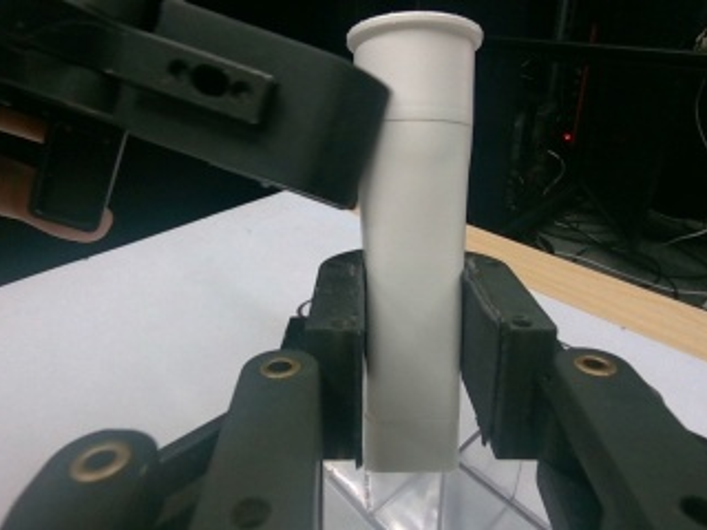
**Estimate the camera's range to the spot at pixel (x=524, y=193). Give it in metres. Roughly is fine.**
1.8

**What is the distance between the camera and the spot at pixel (x=500, y=206) (metres)? Roughly is fine.**
1.7

**Compare the depth of the white tube at (x=409, y=241) and the spot at pixel (x=701, y=202); which is closer to the camera?**
white tube at (x=409, y=241)

**depth of the spot at pixel (x=1, y=385)
Give it in metres. Roughly is fine.**
0.3

